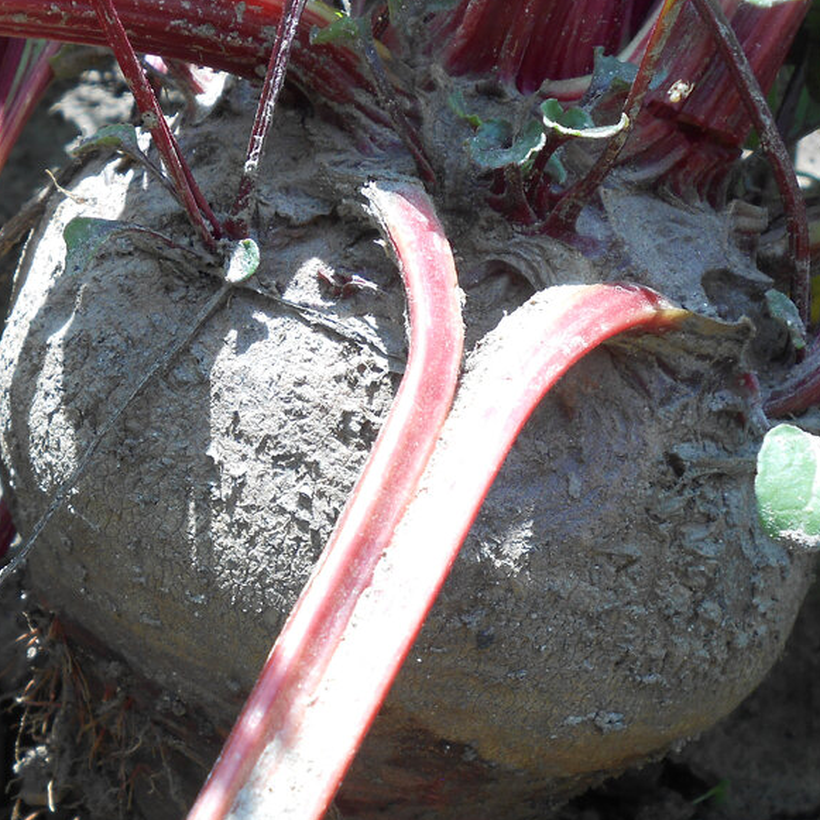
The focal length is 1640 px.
**Depth reading at the beetroot seen at (290,433)? [inches]**
8.6 inches

